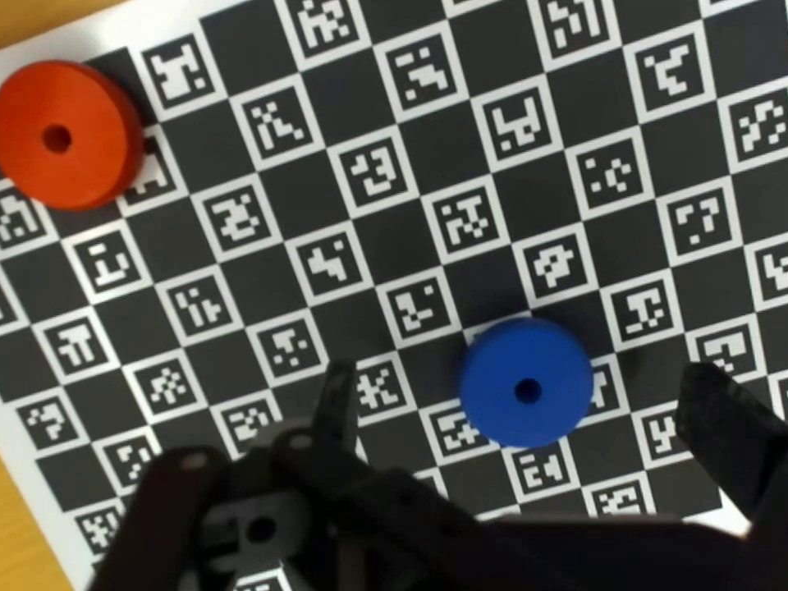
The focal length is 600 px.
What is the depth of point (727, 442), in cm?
13.6
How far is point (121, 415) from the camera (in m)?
0.18
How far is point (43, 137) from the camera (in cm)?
15.3
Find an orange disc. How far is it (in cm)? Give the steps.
Position in the image: (66, 164)
Endpoints: (14, 185), (116, 84)
Span in the image = sqrt((116 - 14)^2 + (185 - 84)^2) = 144 px
Actual span: about 3.8 cm
Depth = focal length * actual span / span in the image = 600 * 3.8 / 144 = 15.8 cm
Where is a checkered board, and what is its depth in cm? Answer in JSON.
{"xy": [232, 271], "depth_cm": 17.1}
